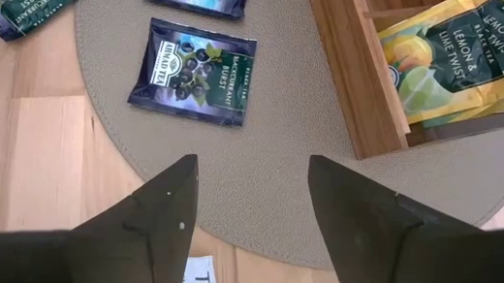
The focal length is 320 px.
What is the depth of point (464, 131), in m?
0.160
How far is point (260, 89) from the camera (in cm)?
22.2
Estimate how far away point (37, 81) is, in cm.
20.4
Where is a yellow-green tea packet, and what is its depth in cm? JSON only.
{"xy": [447, 78], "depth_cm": 17.8}
